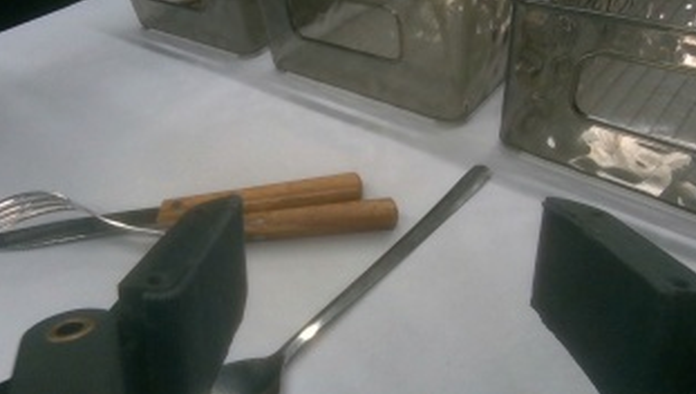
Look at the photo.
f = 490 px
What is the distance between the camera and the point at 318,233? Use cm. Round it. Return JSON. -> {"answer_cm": 21}
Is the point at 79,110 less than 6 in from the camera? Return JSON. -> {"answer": false}
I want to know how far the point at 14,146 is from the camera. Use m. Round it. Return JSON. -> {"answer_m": 0.31}
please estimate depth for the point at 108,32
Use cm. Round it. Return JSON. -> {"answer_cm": 43}
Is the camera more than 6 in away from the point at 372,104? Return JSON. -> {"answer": true}
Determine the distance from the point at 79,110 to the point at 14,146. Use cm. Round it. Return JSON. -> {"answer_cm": 5}
